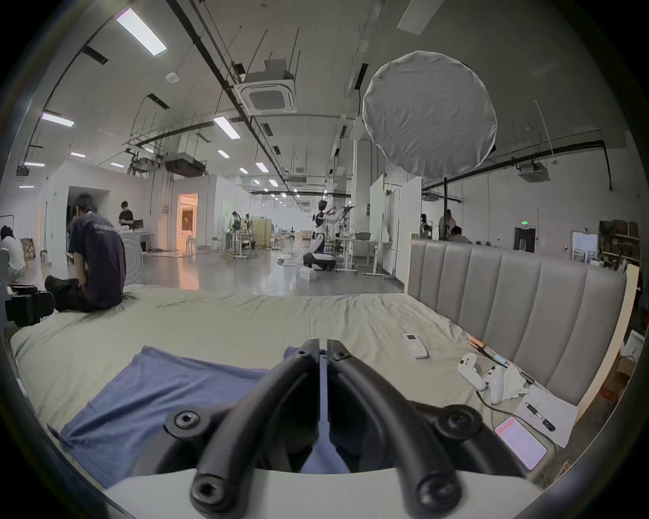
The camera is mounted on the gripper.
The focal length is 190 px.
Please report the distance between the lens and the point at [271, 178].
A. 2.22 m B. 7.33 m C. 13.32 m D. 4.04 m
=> B.
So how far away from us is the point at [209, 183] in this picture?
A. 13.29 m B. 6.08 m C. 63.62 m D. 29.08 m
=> B.
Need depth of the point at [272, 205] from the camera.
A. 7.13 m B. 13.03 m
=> A.
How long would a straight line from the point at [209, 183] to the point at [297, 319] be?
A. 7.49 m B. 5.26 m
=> A.
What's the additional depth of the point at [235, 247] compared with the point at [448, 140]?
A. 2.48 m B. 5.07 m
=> B.
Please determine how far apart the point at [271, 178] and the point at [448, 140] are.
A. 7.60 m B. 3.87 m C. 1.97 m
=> A.
